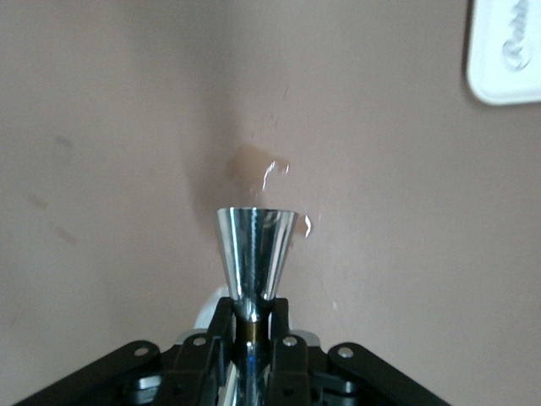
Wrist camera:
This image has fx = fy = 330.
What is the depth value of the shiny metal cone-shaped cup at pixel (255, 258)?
13.7 centimeters
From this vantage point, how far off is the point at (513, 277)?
38.5 centimeters
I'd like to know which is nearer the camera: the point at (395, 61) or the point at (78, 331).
The point at (395, 61)
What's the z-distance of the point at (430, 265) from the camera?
38.4 centimeters
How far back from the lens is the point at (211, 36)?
31.7 centimeters
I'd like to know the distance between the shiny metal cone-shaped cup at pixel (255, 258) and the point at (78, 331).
41.3 centimeters
